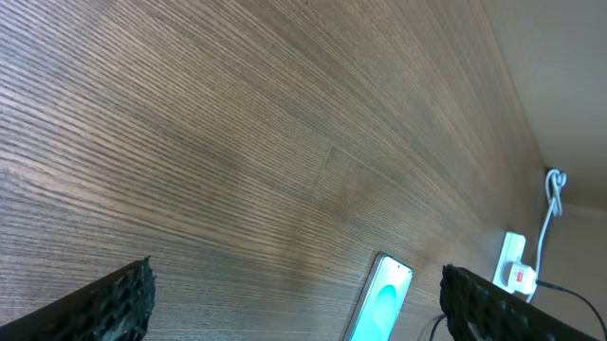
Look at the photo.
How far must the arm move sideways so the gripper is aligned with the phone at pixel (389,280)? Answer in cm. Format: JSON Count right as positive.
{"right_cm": 8.7}
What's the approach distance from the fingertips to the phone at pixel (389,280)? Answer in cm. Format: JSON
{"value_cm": 16.2}
